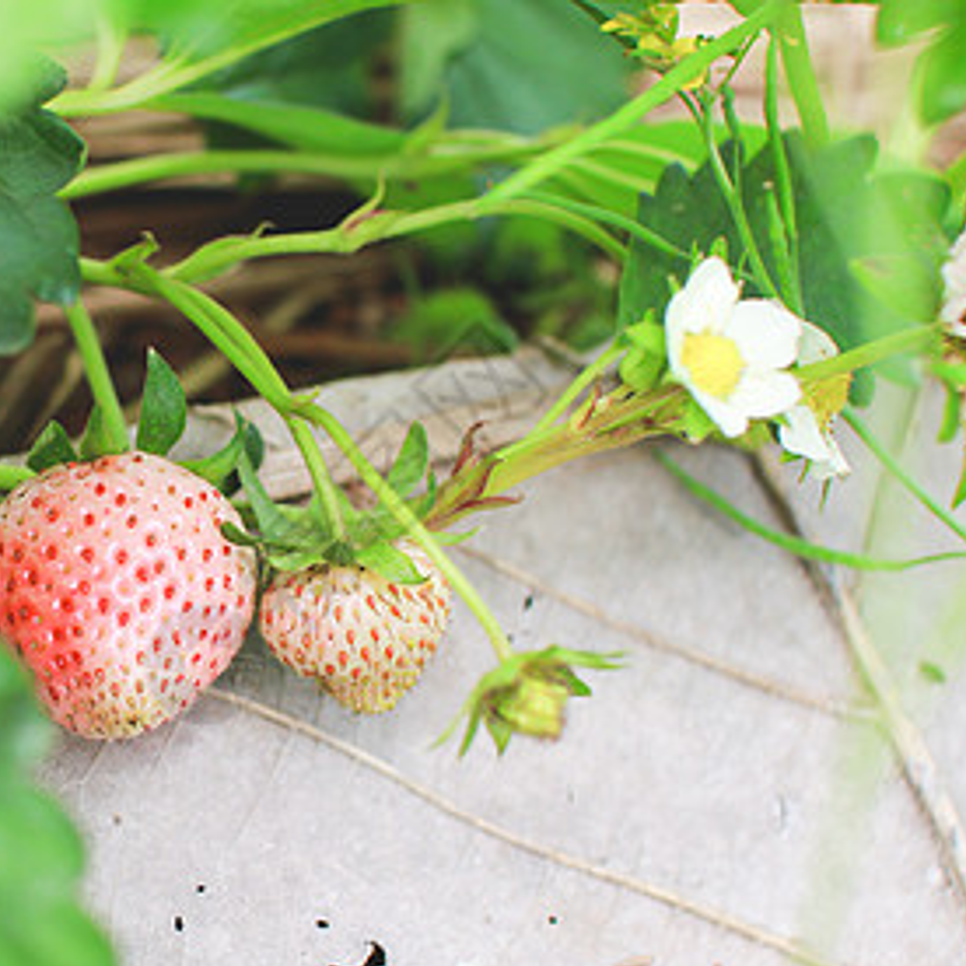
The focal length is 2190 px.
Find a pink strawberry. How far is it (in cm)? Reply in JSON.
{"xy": [117, 589], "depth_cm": 24.6}
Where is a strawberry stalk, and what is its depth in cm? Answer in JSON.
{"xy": [295, 418], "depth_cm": 25.7}
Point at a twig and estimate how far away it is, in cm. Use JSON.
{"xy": [656, 638], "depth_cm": 28.7}
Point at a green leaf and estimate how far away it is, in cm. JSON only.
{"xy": [824, 243], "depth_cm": 26.8}
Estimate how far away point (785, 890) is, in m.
0.27
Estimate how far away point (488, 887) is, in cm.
26.5
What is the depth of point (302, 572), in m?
0.26
